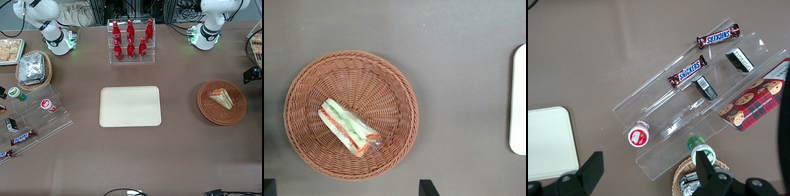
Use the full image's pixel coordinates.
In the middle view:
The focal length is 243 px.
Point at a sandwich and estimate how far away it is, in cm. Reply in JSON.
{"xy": [349, 127], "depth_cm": 49.0}
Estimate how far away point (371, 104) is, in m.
0.556
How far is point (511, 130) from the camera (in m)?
0.572
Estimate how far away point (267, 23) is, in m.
0.537
